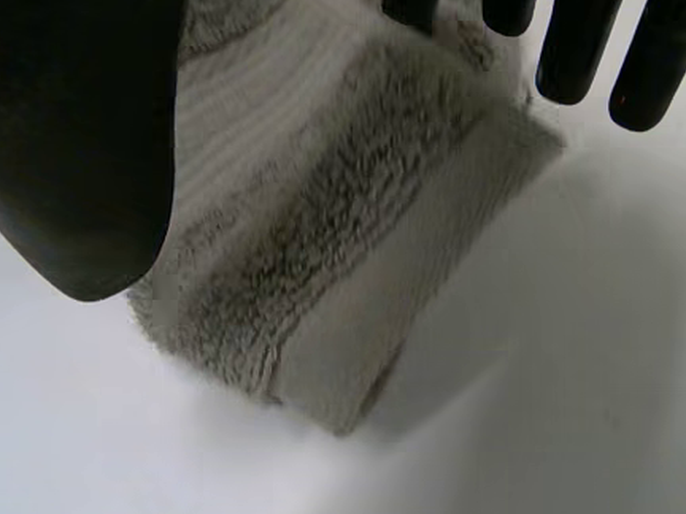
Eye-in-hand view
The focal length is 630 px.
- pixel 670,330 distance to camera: 7 inches.
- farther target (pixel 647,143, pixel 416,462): Pixel 647,143.
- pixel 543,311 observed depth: 7 inches.
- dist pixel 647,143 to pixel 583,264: 2 inches.
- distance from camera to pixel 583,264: 7 inches.
